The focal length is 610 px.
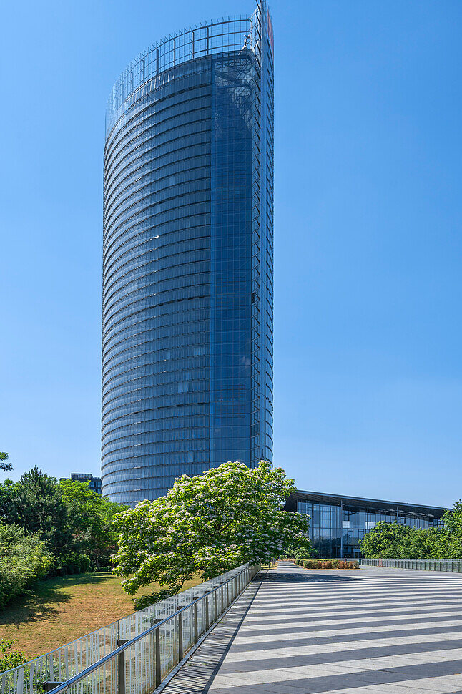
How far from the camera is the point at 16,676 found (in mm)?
6316

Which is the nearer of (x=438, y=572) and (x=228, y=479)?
(x=228, y=479)

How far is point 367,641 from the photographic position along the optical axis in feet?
37.2

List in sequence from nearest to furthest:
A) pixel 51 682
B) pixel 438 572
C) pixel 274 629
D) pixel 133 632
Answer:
pixel 51 682, pixel 133 632, pixel 274 629, pixel 438 572

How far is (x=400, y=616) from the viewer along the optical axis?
15.2 meters

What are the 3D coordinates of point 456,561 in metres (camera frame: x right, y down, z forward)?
(14.19, 13.53, 38.82)

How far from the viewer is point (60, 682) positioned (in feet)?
18.5

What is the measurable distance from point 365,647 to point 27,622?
1002 inches

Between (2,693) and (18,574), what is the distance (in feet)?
98.9

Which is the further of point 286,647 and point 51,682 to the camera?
point 286,647

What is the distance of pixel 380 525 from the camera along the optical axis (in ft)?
232

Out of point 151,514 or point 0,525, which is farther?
point 0,525

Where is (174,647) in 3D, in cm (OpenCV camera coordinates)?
(-82, 439, 897)

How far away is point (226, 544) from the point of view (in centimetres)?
2801

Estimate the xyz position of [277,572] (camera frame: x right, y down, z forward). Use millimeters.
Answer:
(2661, 13061, 35544)

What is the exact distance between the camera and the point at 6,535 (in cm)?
4117

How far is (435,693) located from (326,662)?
84.9 inches

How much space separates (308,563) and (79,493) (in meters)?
32.9

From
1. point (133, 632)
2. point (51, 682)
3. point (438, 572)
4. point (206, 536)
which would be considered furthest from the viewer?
point (438, 572)

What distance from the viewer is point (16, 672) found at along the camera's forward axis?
6.31m

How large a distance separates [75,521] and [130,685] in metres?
52.2

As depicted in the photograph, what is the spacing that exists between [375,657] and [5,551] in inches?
1283

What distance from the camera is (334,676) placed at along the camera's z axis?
28.1 feet
